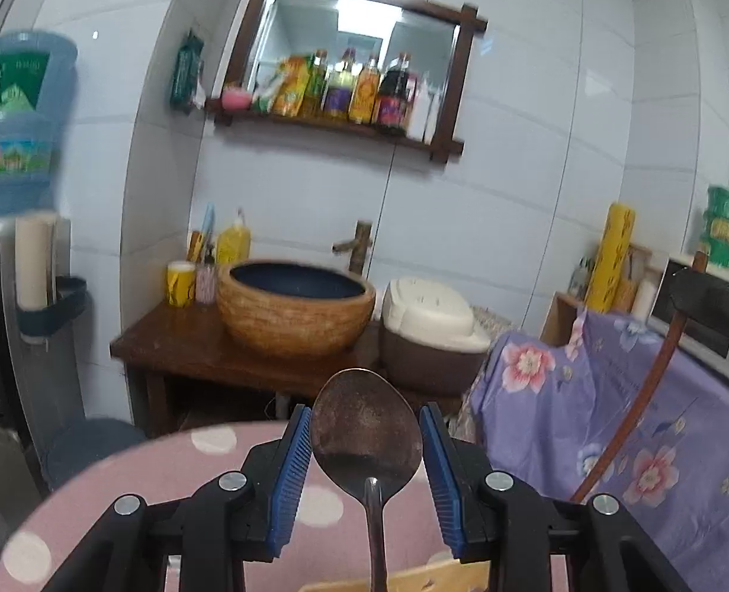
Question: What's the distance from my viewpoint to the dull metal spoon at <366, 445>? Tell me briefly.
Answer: Looks like 10.7 cm.

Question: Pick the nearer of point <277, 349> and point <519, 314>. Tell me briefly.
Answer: Point <277, 349>, it seems.

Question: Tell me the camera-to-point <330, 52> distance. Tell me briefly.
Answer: It's about 94.0 cm away.

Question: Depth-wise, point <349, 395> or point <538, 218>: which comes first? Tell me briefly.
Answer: It's point <349, 395>.

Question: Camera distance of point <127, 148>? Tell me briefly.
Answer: I'd say 60.0 cm.

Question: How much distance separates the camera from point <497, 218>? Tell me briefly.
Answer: I'd say 112.3 cm.

